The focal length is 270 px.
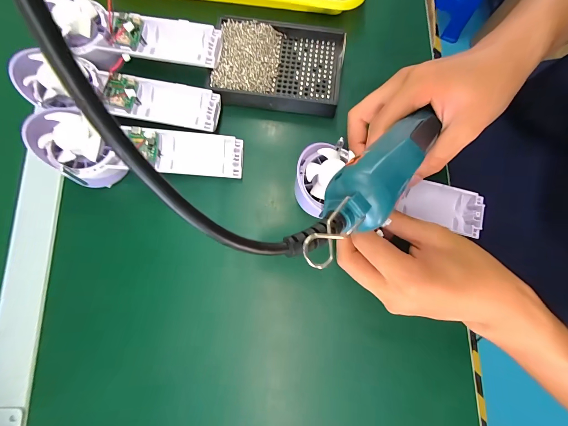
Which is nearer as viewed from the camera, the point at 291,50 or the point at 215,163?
the point at 215,163

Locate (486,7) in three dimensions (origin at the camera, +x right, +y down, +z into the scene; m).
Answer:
(0.768, -0.777, 1.006)

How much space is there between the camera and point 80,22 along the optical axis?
0.821 feet

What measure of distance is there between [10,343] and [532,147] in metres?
0.540

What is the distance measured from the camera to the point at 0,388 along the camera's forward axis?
0.780 ft

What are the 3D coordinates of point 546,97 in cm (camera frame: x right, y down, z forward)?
(24.5, -10.8, 24.8)

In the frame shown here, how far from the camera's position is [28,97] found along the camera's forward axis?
241 mm

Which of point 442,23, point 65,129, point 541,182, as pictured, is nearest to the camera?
point 65,129

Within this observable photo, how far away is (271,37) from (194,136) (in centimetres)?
13.8

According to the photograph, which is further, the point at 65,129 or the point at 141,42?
the point at 141,42

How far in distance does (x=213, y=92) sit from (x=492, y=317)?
1.021 feet

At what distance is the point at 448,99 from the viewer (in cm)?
19.7

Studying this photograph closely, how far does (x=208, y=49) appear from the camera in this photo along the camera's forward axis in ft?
0.861

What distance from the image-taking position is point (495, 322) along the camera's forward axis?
203mm

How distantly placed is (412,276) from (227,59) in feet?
0.863

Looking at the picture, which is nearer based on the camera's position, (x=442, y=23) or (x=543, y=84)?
(x=543, y=84)

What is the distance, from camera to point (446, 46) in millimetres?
1115

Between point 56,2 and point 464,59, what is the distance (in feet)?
1.201

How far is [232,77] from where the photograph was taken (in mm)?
271

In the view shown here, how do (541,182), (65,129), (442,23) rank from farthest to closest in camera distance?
(442,23), (541,182), (65,129)

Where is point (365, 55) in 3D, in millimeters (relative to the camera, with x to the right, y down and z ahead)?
(92, -177, 299)

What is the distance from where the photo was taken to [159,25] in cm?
27.0

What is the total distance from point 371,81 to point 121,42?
0.262 m
